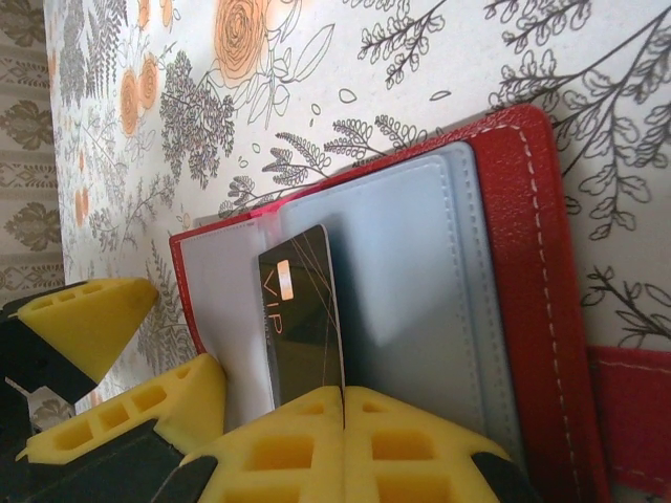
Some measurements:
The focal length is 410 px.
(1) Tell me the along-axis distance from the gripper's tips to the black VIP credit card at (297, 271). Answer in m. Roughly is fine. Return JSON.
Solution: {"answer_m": 0.03}
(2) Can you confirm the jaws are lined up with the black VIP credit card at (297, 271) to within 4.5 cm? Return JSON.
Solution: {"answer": true}
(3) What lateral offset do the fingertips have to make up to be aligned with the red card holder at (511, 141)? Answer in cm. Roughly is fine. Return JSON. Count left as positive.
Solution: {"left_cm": -3}
